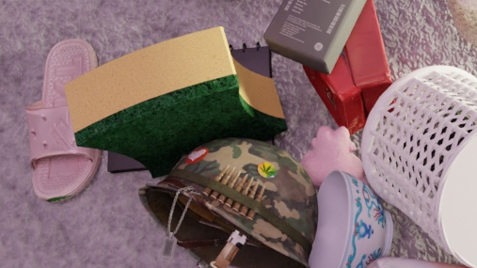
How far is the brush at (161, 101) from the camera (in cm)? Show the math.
Opposite edges: (75, 143), (272, 78)
Physical size across the line of sight ≈ 25.4 cm
Size in the image = √((272 - 75)² + (143 - 78)²) = 207 px
Focal length ≈ 860 px
Distance from the camera = focal length × physical size / size in the image = 860 × 25.4 / 207 = 105.5 cm
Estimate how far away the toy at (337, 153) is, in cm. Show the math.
Opposite edges: (300, 162), (361, 162)
Physical size across the line of sight ≈ 8.0 cm
Size in the image = 361 - 300 = 61 px
Distance from the camera = focal length × physical size / size in the image = 860 × 8.0 / 61 = 112.8 cm
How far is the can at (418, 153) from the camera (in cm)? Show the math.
Opposite edges: (369, 117), (476, 117)
Physical size across the line of sight ≈ 14.8 cm
Size in the image = 476 - 369 = 107 px
Distance from the camera = focal length × physical size / size in the image = 860 × 14.8 / 107 = 119.0 cm
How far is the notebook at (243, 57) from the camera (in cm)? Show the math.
Opposite edges: (106, 165), (270, 49)
Physical size across the line of sight ≈ 28.0 cm
Size in the image = √((270 - 106)² + (165 - 49)²) = 201 px
Distance from the camera = focal length × physical size / size in the image = 860 × 28.0 / 201 = 119.8 cm
